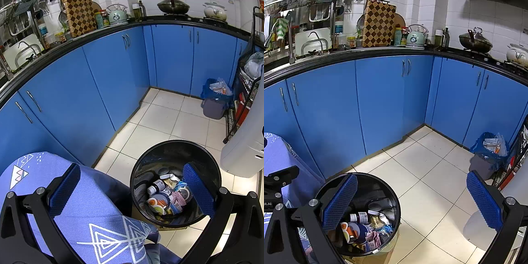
**Question:** Between the surface at (451, 149) and the surface at (419, 133), what's the distance?
**Answer:** around 36.3 centimeters

**Question:** Does the surface at (451, 149) sit beyond the 86 centimeters mark from the camera?
**Answer:** yes

**Question:** How much further away from here is the surface at (419, 133) than the surface at (490, 46)?
**Answer:** around 54.8 centimeters

**Question:** is the surface at (434, 140) closer than 70 centimeters to the camera
**Answer:** no

**Question:** Identify the one closer to the camera: the surface at (424, 79) or the surface at (498, 69).
**Answer:** the surface at (498, 69)

**Question:** Estimate the real-world distance between the surface at (498, 69) and the surface at (434, 140).
**Answer:** around 85.8 centimeters

**Question:** Are the camera and the surface at (505, 66) separated by more than 150 centimeters?
**Answer:** no

